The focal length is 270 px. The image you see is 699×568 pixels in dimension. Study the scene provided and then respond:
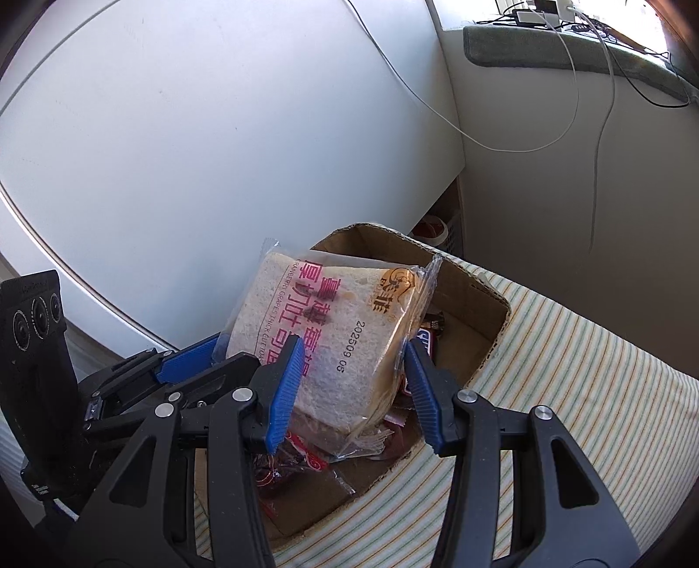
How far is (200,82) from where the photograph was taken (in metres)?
0.17

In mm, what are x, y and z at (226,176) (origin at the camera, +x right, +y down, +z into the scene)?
(-120, -95, 226)

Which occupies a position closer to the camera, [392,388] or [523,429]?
[523,429]

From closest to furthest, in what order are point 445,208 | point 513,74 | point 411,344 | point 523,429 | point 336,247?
1. point 523,429
2. point 411,344
3. point 336,247
4. point 513,74
5. point 445,208

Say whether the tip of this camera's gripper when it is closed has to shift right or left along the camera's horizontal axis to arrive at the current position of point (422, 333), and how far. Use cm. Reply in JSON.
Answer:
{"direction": "right", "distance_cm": 5.2}

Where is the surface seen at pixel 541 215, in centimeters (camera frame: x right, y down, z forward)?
(39.8, -12.7, 45.1)

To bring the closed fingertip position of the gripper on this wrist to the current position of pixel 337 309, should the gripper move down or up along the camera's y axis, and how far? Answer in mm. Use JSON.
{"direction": "up", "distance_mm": 22}

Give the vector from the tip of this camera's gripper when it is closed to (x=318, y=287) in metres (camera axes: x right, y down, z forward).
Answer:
(-0.017, -0.031, 0.001)

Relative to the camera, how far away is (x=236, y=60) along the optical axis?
6.87 inches

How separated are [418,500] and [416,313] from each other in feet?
0.48

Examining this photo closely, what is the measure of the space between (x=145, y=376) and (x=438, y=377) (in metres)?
0.17

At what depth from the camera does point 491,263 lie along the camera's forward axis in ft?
2.27

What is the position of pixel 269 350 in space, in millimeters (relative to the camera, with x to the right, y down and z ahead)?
(-41, 37, 127)

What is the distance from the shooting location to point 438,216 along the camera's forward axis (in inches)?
25.24

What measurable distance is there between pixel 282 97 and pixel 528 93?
15.22 inches

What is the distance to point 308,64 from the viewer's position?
22.4cm

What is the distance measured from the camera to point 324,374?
0.357 ft

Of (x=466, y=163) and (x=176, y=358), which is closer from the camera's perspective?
(x=176, y=358)

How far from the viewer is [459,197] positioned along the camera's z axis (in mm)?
611

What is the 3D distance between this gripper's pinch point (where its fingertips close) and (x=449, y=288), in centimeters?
10.4

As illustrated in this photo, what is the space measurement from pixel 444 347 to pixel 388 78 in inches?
13.71

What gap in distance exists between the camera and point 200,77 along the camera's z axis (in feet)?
0.53

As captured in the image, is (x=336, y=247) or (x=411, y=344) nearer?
(x=411, y=344)

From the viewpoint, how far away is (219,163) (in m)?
0.22

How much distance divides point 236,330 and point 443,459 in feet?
0.54

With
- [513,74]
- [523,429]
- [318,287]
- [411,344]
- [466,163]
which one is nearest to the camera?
[523,429]

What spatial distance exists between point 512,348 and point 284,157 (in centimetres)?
28.2
